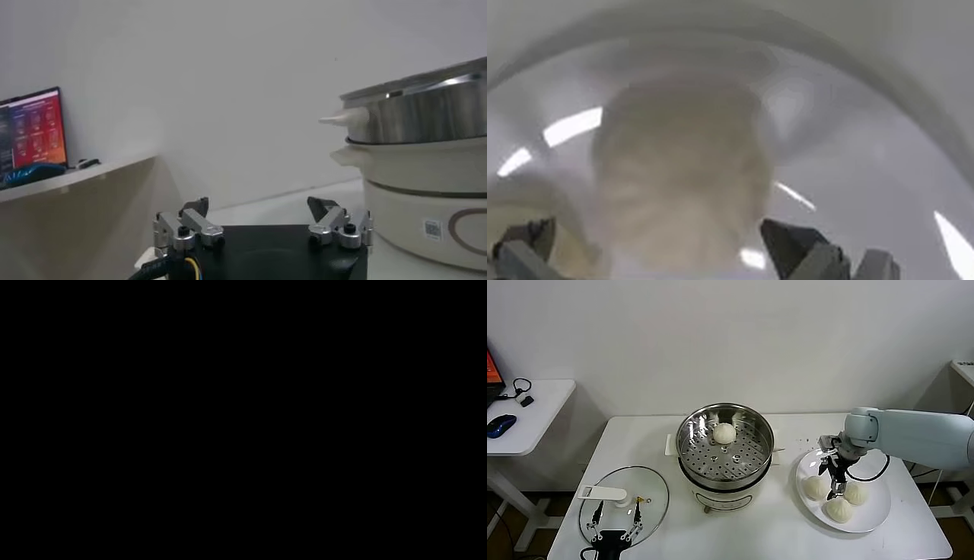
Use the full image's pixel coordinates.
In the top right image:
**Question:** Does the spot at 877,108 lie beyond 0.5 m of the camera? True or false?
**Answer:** false

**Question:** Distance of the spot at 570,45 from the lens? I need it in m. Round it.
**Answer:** 0.26 m

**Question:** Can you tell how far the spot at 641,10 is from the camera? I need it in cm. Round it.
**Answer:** 27 cm

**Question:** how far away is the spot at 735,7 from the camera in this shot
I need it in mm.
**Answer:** 276 mm

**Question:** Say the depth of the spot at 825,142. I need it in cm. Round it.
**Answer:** 27 cm

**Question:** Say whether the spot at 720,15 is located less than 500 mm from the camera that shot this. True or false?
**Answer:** true

